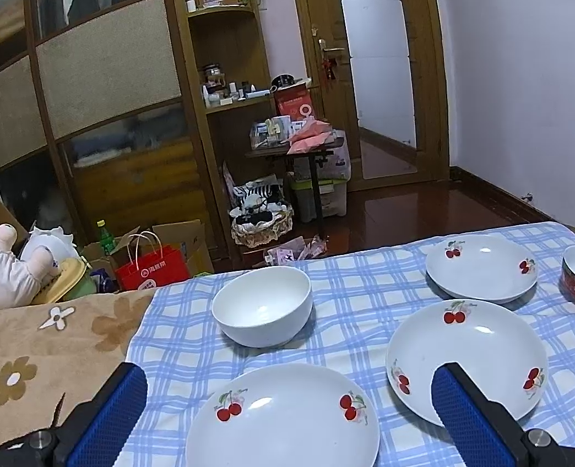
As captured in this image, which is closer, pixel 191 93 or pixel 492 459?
pixel 492 459

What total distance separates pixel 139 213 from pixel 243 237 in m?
0.530

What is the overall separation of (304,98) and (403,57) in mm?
763

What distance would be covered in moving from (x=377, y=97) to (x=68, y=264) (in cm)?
189.8

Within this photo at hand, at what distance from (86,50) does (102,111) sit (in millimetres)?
299

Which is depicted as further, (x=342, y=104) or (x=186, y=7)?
(x=342, y=104)

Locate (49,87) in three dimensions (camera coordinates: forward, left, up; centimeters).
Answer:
(113.4, 104.8, 68.1)

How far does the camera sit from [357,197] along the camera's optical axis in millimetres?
2079

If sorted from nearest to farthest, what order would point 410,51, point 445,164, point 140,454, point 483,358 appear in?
point 140,454, point 483,358, point 410,51, point 445,164

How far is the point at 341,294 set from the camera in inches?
19.06

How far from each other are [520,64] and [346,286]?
5.339 feet

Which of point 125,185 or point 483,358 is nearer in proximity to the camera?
point 483,358

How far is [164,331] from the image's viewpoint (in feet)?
1.550

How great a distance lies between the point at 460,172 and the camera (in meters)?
2.084

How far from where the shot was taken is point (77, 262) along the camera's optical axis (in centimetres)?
85.2

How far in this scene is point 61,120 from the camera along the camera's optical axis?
1.210 metres

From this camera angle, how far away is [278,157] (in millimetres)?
1418

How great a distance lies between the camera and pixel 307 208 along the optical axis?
1.757 meters

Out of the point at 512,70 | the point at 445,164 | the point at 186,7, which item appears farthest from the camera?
the point at 445,164

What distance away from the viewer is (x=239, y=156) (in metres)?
1.598

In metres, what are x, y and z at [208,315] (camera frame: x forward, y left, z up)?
(0.499, 0.121, -0.123)

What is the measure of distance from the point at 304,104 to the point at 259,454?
1.732 m

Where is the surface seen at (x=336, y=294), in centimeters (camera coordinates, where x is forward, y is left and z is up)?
(48.6, -7.1, -8.8)
